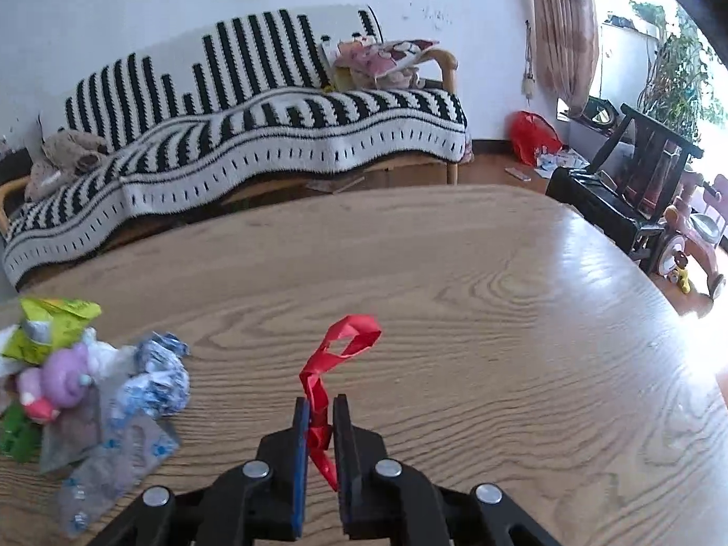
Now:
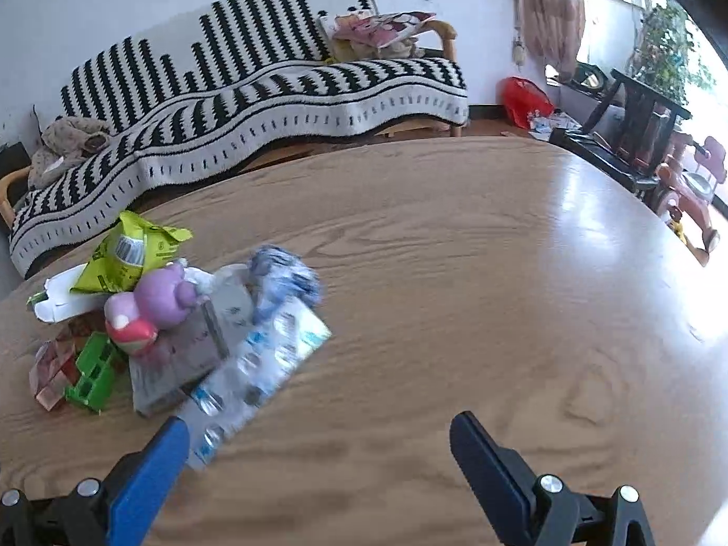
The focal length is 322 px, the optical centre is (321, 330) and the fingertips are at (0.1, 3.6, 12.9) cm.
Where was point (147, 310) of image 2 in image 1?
[48, 391]
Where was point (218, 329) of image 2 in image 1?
[100, 419]
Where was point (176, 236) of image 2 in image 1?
[82, 314]
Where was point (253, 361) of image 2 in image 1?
[109, 464]
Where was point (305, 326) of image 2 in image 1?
[153, 440]
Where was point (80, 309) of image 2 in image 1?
[11, 370]
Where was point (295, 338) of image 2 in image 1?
[144, 449]
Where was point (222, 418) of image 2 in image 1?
[86, 504]
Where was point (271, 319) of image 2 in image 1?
[122, 429]
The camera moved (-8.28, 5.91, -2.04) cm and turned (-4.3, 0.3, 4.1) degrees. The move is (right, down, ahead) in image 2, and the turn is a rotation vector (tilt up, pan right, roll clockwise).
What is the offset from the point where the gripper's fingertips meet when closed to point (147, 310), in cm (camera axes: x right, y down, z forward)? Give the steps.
Match in image 1: (48, 391)
Lens distortion: too large to triangulate
Estimated depth ≈ 18.8 cm
Right of the camera ≈ -11.3 cm
Down from the camera ≈ -1.3 cm
Offset = (right, down, depth) - fingertips = (-11.3, -1.3, 18.8) - (0.1, 3.6, 12.9) = (-11.4, -4.9, 5.9) cm
Between the fingers? no
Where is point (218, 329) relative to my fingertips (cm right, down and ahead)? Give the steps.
Match in image 1: (100, 419)
Lens distortion: too large to triangulate
Estimated depth ≈ 20.4 cm
Right of the camera ≈ -6.8 cm
Down from the camera ≈ -0.1 cm
Offset = (right, down, depth) - fingertips = (-6.8, -0.1, 20.4) - (0.1, 3.6, 12.9) = (-6.9, -3.7, 7.5) cm
Between the fingers? no
